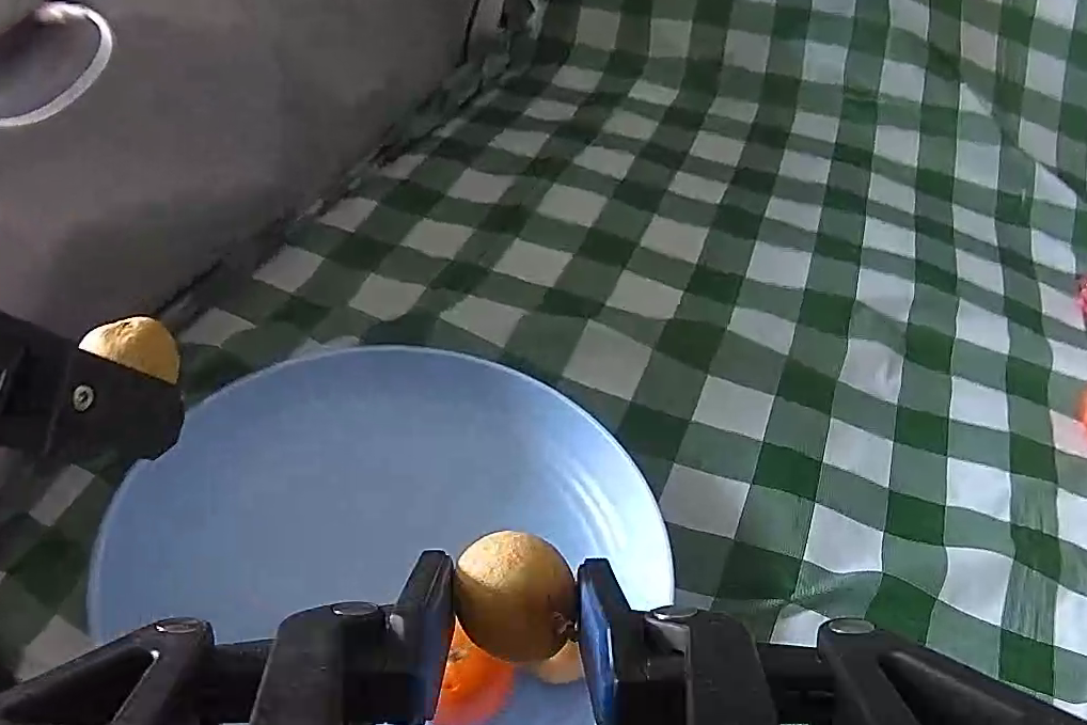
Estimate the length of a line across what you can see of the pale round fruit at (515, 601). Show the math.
Real size ≈ 2.1 cm
Edges: (515, 532), (515, 662)
Size in the image = 662 - 532 = 130 px
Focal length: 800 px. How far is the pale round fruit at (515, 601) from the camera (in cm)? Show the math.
Distance from the camera = focal length · real size / size in the image = 800 · 2.1 / 130 = 12.9 cm
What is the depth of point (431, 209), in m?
0.447
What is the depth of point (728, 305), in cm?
39.8
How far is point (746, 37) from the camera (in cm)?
55.0
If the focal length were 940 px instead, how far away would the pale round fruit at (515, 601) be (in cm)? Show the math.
Distance from the camera = focal length · real size / size in the image = 940 · 2.1 / 130 = 15.2 cm
